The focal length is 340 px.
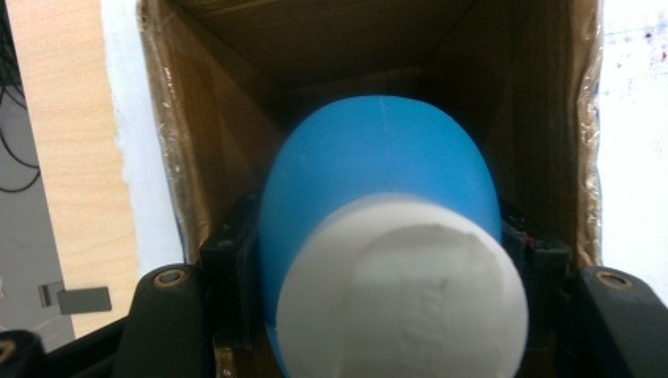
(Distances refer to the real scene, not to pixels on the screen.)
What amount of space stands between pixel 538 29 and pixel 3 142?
141.9 centimetres

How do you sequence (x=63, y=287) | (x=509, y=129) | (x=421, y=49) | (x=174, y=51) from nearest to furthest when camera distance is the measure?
1. (x=174, y=51)
2. (x=509, y=129)
3. (x=421, y=49)
4. (x=63, y=287)

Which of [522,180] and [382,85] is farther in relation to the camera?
[382,85]

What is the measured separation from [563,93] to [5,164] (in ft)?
4.685

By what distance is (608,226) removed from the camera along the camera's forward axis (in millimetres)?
234

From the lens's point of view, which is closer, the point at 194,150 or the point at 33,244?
the point at 194,150

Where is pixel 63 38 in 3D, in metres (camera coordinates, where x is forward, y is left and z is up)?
(0.266, 0.212, 0.118)

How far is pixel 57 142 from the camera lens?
0.277 meters

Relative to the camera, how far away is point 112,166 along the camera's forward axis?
0.275 metres

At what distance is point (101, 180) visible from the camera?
0.911 ft

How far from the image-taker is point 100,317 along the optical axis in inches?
11.61

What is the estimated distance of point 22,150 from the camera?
3.380 ft

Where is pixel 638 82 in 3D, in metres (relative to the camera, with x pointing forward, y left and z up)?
(0.227, -0.203, 0.071)

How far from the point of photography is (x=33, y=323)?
1.071 m

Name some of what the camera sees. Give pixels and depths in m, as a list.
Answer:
- open cardboard box (229, 101): 0.118 m

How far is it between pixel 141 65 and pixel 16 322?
1298 mm

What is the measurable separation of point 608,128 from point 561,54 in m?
0.200

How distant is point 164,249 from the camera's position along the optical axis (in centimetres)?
26.5
